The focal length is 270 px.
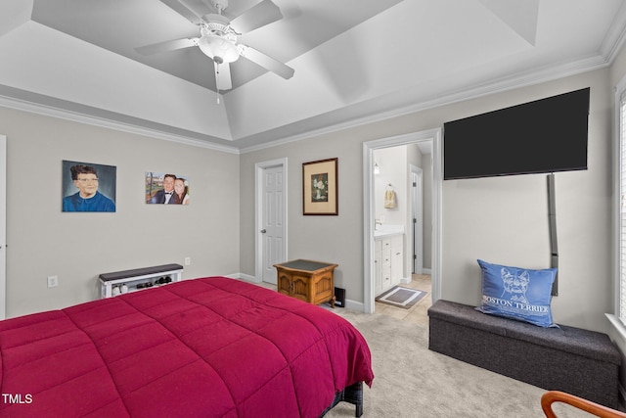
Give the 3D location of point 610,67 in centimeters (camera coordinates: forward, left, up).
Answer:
(203, -226, 108)

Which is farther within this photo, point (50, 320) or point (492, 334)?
point (492, 334)

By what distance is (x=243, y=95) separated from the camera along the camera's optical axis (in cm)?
368

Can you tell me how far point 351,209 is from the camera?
357cm

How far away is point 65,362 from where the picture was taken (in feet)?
3.76

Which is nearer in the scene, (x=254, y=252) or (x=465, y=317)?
(x=465, y=317)

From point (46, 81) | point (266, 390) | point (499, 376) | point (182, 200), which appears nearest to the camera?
point (266, 390)

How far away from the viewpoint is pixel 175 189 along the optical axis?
13.8ft

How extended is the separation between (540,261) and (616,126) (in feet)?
3.72

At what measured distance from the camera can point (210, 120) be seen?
403cm

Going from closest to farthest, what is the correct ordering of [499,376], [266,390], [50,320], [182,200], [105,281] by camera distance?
[266,390]
[50,320]
[499,376]
[105,281]
[182,200]

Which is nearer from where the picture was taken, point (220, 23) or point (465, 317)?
point (220, 23)

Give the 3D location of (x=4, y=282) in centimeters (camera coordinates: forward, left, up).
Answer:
(278, 321, -76)

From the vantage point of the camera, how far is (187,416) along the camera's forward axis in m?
0.91

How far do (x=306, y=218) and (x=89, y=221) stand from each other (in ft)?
9.23

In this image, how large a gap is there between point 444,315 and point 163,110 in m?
4.03

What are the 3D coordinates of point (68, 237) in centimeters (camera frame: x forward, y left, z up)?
(322, 294, -34)

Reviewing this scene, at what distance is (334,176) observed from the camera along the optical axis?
3.72 m

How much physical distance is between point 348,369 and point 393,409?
494 mm

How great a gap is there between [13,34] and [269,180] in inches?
125

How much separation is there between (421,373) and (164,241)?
3755 millimetres

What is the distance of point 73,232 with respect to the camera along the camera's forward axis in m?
3.26

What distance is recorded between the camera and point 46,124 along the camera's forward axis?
10.0ft
